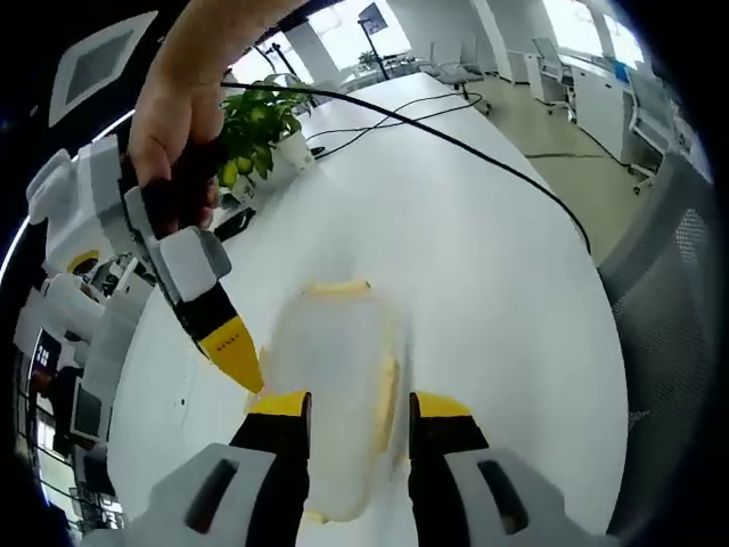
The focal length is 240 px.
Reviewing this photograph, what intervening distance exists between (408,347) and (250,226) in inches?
18.86

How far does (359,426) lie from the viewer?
190 millimetres

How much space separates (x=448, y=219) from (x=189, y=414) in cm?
48.7

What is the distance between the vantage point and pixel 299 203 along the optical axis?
1.565ft

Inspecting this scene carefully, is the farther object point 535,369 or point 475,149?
point 475,149

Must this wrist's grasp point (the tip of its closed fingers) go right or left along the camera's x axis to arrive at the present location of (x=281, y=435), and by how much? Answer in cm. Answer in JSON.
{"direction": "left", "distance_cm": 2.4}

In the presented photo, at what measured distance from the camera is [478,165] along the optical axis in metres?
0.328

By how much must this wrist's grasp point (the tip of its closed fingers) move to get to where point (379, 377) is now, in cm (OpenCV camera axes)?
(2.1, 3.8, 8.8)

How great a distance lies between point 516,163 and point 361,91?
1.386 m

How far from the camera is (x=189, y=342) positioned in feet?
1.224

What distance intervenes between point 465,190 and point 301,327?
0.957 feet

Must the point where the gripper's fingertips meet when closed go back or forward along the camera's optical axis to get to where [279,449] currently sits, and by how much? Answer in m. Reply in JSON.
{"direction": "back", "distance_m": 0.066}

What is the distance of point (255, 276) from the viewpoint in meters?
0.388

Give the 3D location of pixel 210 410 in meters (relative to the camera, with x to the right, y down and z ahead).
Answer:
(-0.217, 0.185, 0.262)

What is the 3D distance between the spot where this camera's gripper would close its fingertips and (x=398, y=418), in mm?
95

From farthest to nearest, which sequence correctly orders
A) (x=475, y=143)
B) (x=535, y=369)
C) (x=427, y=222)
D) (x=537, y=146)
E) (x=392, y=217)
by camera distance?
(x=537, y=146) → (x=475, y=143) → (x=392, y=217) → (x=427, y=222) → (x=535, y=369)

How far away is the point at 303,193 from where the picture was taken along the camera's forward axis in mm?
501

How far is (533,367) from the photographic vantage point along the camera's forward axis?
0.157 metres

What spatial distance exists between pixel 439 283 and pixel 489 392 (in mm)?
123

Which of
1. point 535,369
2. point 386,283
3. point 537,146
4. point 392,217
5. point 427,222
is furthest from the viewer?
point 537,146

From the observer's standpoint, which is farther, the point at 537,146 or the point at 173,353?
the point at 537,146

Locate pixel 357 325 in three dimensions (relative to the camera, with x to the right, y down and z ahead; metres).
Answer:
(-0.004, 0.045, 0.255)

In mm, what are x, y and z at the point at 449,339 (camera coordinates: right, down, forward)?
(81, 51, 206)

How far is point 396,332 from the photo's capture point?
0.760 feet

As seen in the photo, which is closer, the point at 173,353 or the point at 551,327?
the point at 551,327

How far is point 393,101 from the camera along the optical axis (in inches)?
29.33
